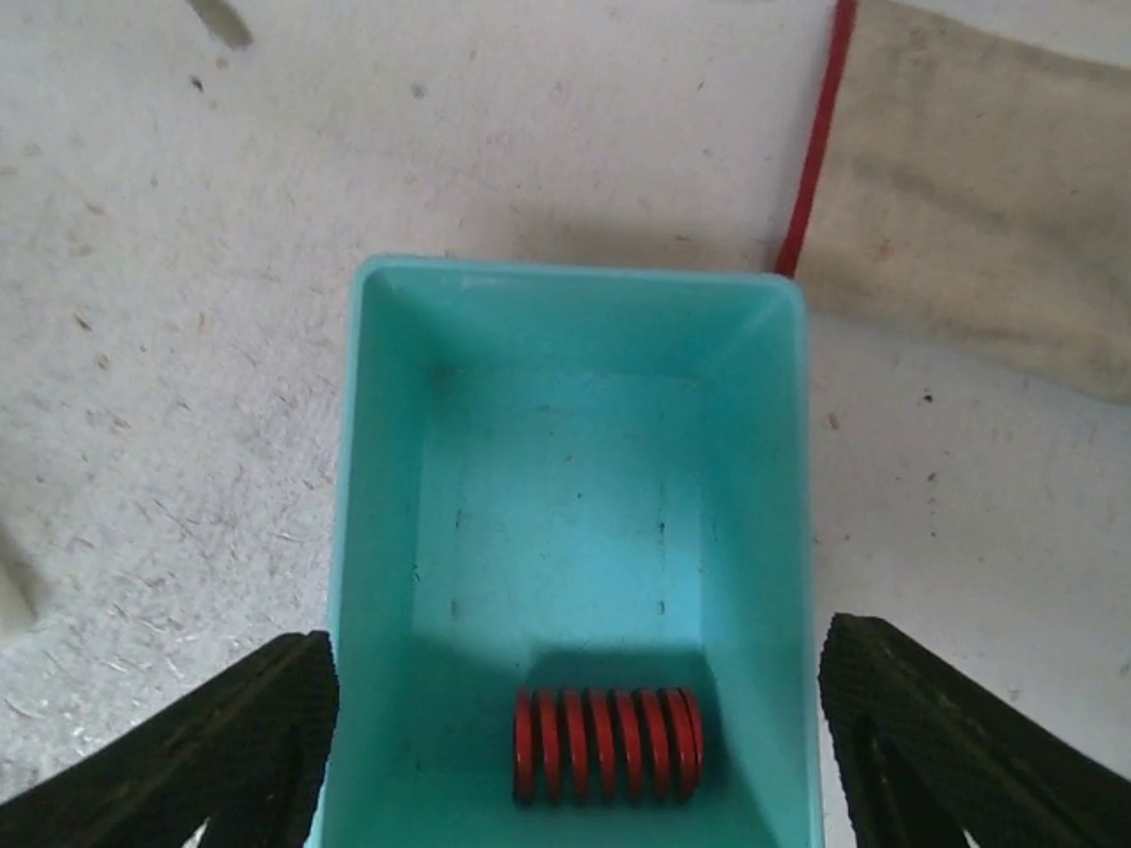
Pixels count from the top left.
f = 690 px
Q: Need the large red spring at [598, 741]'s length. (in centimetres)
A: 5.1 cm
Q: Please tell me the depth of the large red spring at [598, 741] as seen from the camera. (in centimetres)
A: 18.6 cm
Q: Length of the straight line joining the teal bin at [575, 495] and the large red spring at [598, 741]? (in centimetres)
A: 7.3 cm
